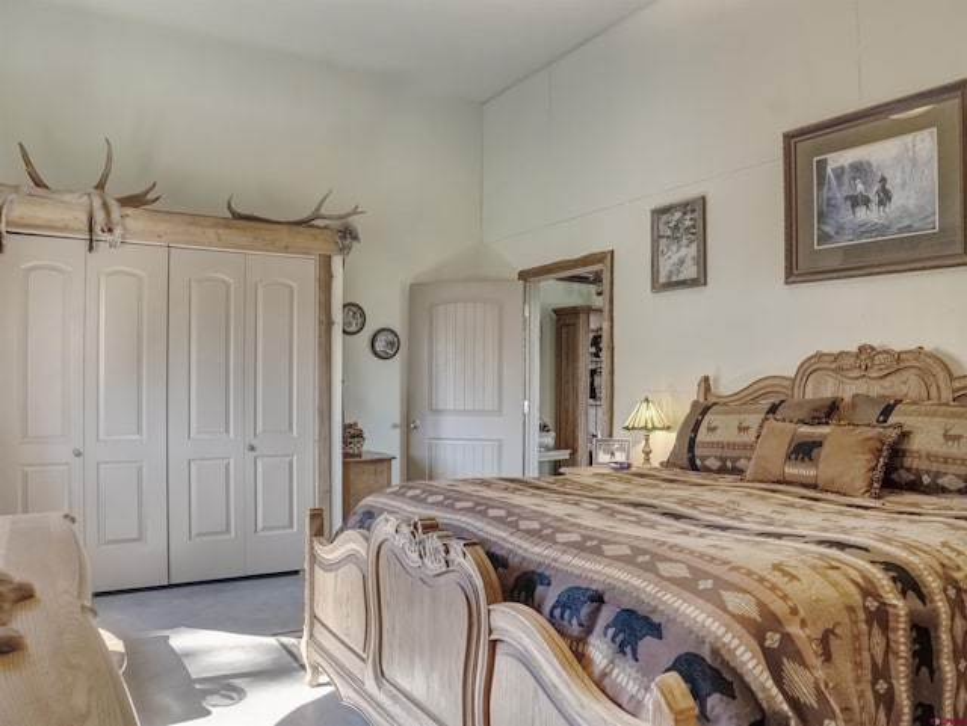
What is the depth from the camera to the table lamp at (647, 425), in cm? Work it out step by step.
Opposite edges: (647, 396), (645, 465)
Physical size across the view ≈ 38.0 cm
Apparent size = sqrt((647 - 645)^2 + (465 - 396)^2) = 69 px
Focal length ≈ 760 px
Depth = focal length * physical size / apparent size = 760 * 38.0 / 69 = 418.6 cm
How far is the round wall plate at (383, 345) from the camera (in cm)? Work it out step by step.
Opposite edges: (385, 327), (385, 360)
Physical size across the view ≈ 24.8 cm
Apparent size = 360 - 327 = 33 px
Depth = focal length * physical size / apparent size = 760 * 24.8 / 33 = 571.2 cm
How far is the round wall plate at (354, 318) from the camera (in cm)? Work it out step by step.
Opposite edges: (353, 301), (353, 336)
Physical size across the view ≈ 25.0 cm
Apparent size = 336 - 301 = 35 px
Depth = focal length * physical size / apparent size = 760 * 25.0 / 35 = 542.9 cm
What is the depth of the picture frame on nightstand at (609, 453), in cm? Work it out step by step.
Opposite edges: (592, 451), (630, 451)
Physical size across the view ≈ 21.7 cm
Apparent size = 630 - 592 = 38 px
Depth = focal length * physical size / apparent size = 760 * 21.7 / 38 = 434.0 cm
